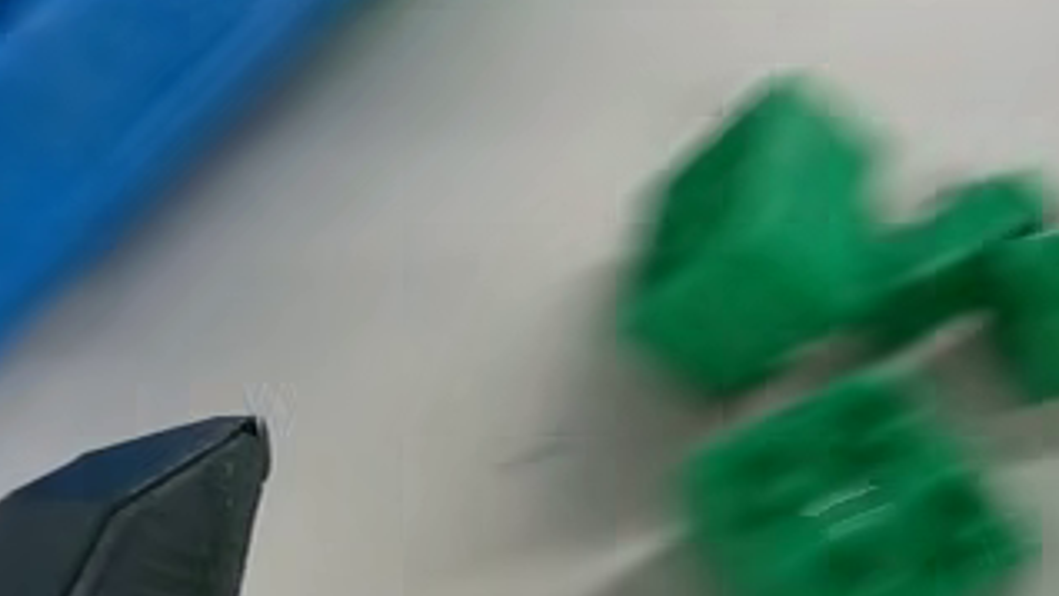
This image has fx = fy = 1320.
Going by the picture, should the small green block @ x=850, y=524 be shifted left or right to make it less off-centre?
Left.

With y measured upward from the image's bottom edge, which of the small green block @ x=850, y=524 or the square block @ x=760, y=241 comes first when sorting by y ascending?
The small green block.

The small green block @ x=850, y=524 would fall on which page of a book spread, left or right, if the image is printed as-is?
Right.

Sweeping sideways from the photo's centre, which direction gets you to the edge without ever passing the square block @ x=760, y=241, left or right?
Left.

